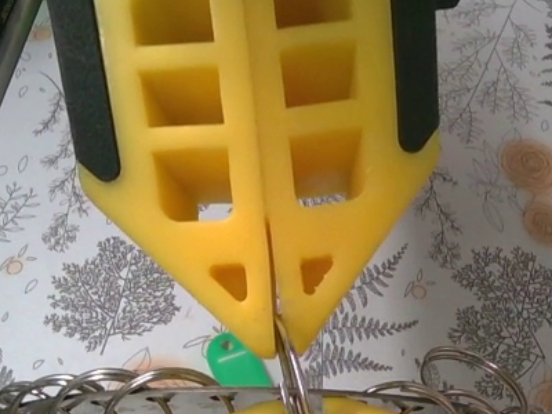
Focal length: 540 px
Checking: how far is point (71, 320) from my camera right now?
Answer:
Around 25.9 cm.
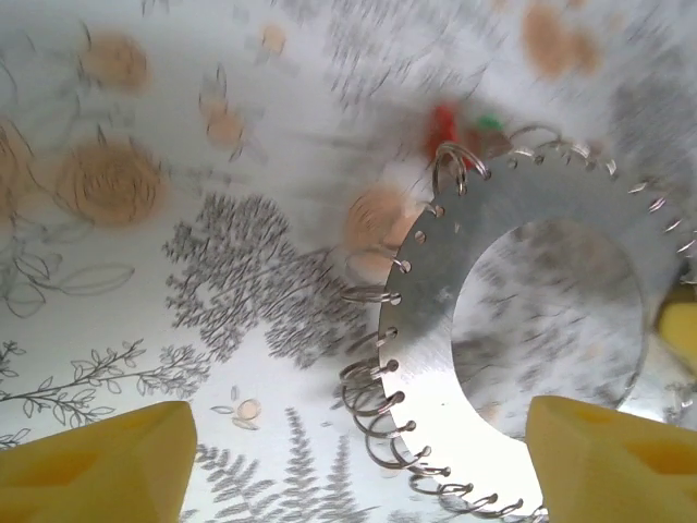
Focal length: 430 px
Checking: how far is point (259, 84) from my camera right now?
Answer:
Around 16.2 cm.
